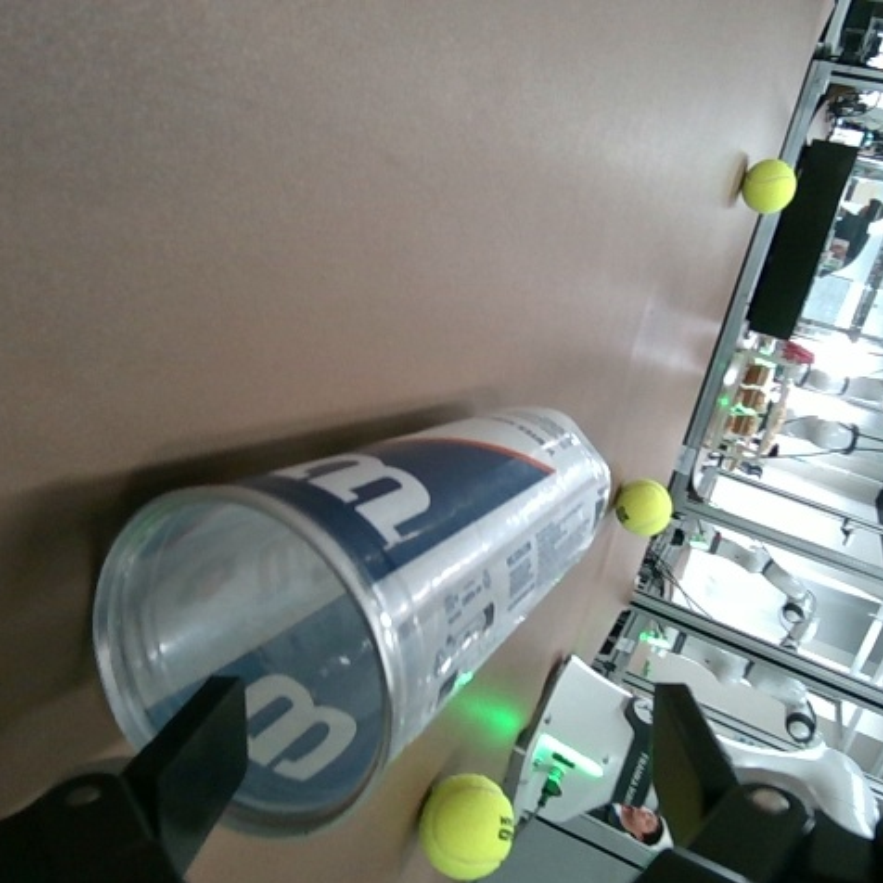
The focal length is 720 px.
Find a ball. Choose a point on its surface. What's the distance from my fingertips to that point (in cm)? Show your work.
Where the fingertips would meet: at (450, 725), depth ≈ 16.4 cm
Ball: at (466, 820), depth ≈ 48.0 cm
Ahead = object depth − fingertip depth = 48.0 − 16.4 = 31.6 cm
Right of the fingertips ≈ -0.9 cm
Down from the fingertips ≈ 18.5 cm
Distance = √(ahead² + right² + down²) = √(31.6² + (-0.9)² + 18.5²) = 36.6 cm
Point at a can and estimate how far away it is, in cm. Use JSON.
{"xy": [351, 583], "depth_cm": 14.0}
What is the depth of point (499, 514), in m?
0.202
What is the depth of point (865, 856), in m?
0.101
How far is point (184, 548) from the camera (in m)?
0.166
